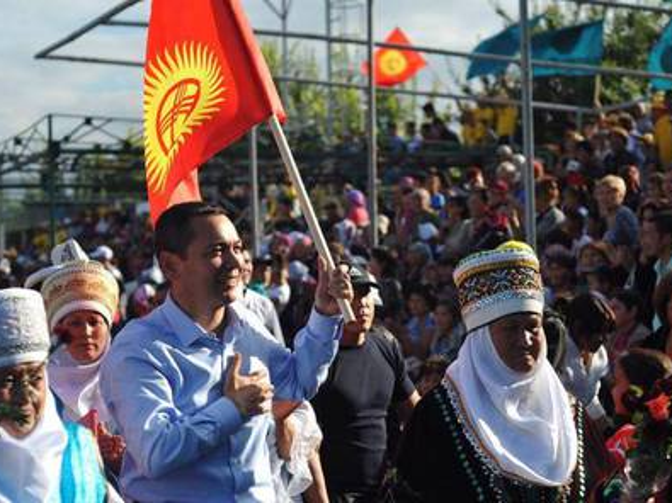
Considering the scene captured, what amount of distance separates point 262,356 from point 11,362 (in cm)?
97

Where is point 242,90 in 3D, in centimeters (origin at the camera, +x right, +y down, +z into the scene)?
(-39, -67, 725)

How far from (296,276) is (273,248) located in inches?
14.6

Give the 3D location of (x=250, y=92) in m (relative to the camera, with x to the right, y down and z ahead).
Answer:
(-0.35, -0.66, 7.21)

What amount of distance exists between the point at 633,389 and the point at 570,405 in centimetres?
24

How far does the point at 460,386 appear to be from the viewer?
20.3 feet

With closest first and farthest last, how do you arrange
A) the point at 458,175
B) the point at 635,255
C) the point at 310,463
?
the point at 310,463 → the point at 635,255 → the point at 458,175

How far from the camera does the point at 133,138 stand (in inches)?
1029

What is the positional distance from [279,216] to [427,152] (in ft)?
9.29

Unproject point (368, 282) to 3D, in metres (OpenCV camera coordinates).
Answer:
(0.14, 0.14, 7.58)

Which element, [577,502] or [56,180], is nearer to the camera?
[577,502]

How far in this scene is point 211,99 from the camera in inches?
291

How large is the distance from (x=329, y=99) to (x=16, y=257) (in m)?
6.41

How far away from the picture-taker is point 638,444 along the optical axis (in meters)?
5.83

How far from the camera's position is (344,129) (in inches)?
1331

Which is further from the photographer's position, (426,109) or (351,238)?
(426,109)

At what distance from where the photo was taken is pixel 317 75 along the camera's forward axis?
56736 mm

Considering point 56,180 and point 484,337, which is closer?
point 484,337

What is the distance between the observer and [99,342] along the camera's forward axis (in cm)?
675

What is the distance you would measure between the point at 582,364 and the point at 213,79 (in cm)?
236

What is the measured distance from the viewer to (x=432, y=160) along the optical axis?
25.1m

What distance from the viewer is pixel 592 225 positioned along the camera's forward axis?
13.5 m

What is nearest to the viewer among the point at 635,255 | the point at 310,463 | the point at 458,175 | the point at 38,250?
the point at 310,463
